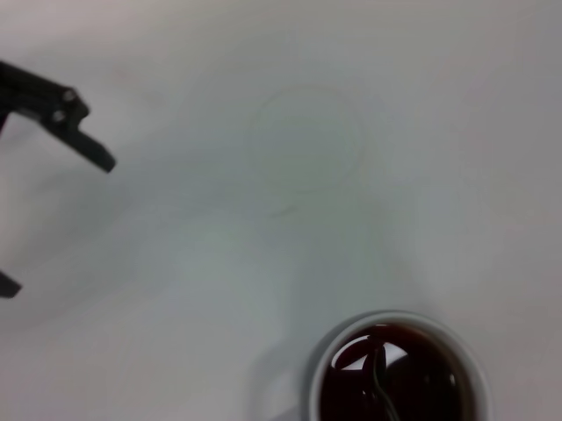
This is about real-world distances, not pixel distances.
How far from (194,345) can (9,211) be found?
0.517 ft

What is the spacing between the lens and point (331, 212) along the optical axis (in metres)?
0.346

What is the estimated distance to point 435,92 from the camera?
368 millimetres

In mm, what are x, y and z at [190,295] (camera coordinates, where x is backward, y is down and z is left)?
(-335, 53, 61)

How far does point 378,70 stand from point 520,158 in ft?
0.368

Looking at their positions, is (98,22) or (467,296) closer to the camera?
(467,296)

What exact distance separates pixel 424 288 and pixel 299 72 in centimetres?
17.3

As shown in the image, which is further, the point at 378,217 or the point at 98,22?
the point at 98,22

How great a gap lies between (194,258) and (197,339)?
2.02 inches

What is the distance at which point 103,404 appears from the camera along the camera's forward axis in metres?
0.318

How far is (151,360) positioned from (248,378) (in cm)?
6.0

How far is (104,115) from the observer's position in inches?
14.92

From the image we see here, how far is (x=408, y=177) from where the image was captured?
350mm

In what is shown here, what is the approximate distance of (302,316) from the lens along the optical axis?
32.7cm

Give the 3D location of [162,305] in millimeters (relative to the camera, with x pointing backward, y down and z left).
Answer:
(-334, 59, 78)

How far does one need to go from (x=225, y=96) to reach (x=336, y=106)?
3.12 inches

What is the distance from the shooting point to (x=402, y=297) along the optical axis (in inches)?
12.86

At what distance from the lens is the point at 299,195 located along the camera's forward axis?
1.152 ft

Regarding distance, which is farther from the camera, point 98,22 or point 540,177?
point 98,22

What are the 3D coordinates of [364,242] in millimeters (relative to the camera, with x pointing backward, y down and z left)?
(-339, 20, -50)

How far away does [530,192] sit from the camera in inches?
13.45
